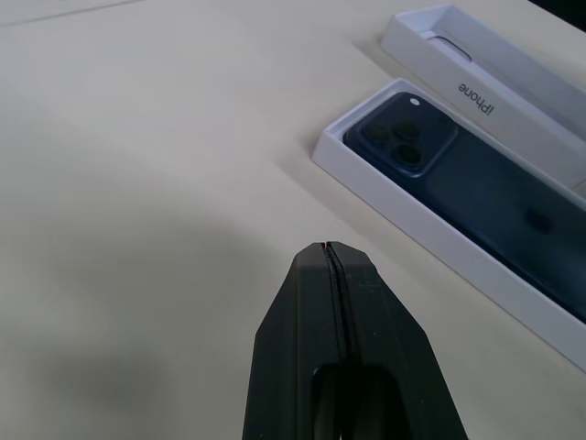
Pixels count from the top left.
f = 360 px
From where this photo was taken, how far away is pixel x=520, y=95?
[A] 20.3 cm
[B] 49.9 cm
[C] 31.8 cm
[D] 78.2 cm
[C] 31.8 cm
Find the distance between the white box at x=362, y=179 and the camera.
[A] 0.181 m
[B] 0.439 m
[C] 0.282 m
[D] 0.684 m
[A] 0.181 m
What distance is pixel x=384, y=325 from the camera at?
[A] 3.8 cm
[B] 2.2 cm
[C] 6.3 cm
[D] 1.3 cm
[C] 6.3 cm
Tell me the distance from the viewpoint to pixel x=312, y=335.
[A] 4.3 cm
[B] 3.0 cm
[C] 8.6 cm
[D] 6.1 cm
[D] 6.1 cm
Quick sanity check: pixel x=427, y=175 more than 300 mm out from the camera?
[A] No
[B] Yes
[A] No
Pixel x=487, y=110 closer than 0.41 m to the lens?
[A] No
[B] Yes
[B] Yes
